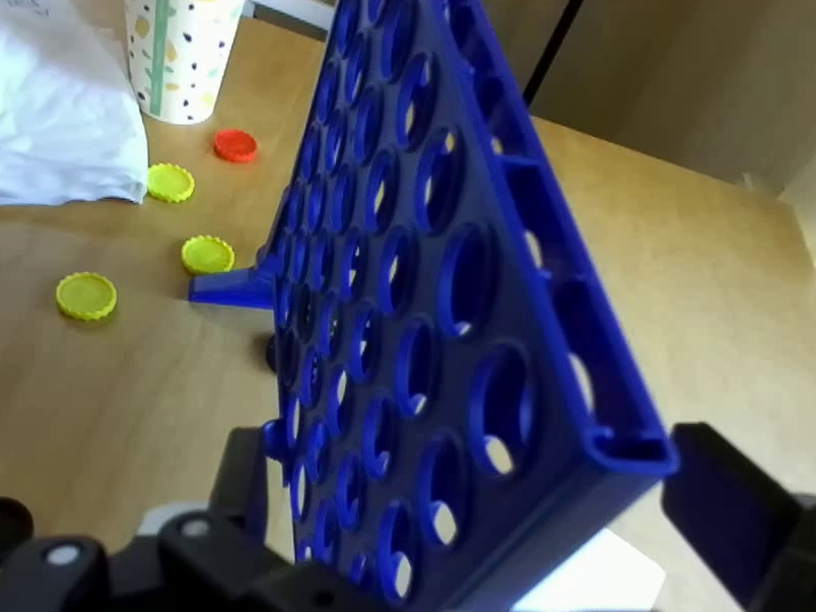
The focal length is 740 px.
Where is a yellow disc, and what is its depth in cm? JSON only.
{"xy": [85, 289], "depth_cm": 42.2}
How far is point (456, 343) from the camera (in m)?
0.166
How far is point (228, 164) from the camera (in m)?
0.530
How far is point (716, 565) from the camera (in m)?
0.139
